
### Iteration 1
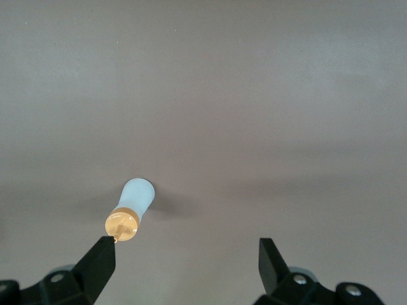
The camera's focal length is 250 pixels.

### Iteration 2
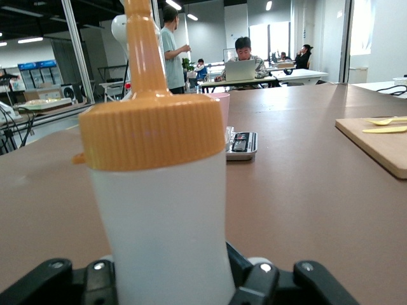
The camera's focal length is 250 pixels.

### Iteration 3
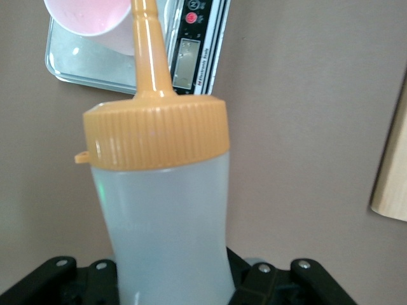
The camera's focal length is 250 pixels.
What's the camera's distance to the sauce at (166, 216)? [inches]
3.5
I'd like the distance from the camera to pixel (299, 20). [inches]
10.9
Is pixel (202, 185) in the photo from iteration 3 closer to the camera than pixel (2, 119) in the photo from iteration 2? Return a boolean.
true
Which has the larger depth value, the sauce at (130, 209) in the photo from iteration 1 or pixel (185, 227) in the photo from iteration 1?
pixel (185, 227) in the photo from iteration 1
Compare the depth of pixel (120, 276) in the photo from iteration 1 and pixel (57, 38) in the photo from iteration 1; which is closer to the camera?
pixel (57, 38) in the photo from iteration 1
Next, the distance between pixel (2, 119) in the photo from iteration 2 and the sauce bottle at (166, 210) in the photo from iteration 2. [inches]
65.5
